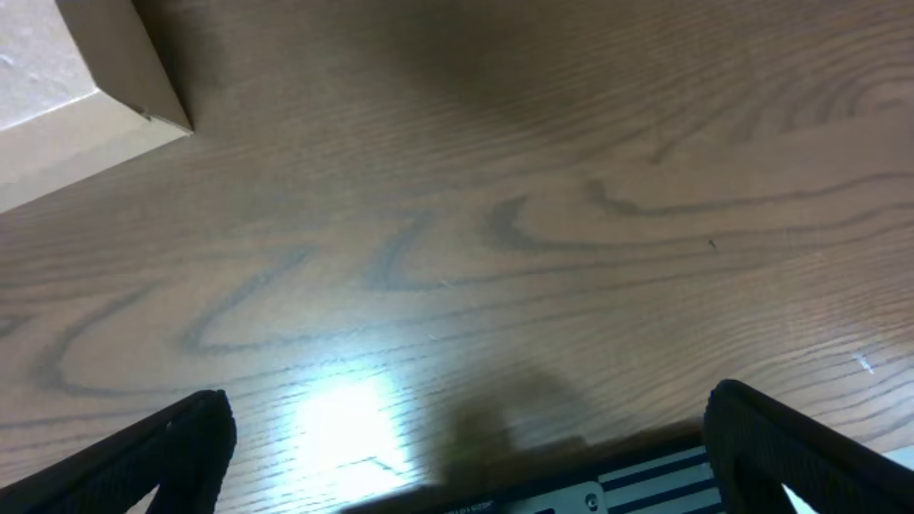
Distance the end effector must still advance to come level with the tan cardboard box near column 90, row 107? roughly 16 centimeters
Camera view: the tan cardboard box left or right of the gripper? left
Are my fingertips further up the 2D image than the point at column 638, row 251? no
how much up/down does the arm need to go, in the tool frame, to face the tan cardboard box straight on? up by 4 centimeters
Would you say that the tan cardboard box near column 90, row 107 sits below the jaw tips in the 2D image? no
